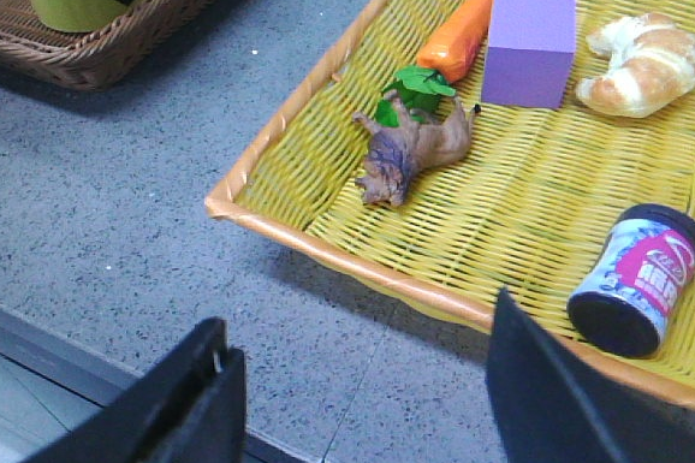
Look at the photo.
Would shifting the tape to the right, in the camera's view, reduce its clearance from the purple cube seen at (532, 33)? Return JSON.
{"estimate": "yes"}
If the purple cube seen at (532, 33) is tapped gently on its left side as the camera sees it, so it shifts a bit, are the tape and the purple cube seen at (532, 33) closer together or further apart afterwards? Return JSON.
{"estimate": "further apart"}
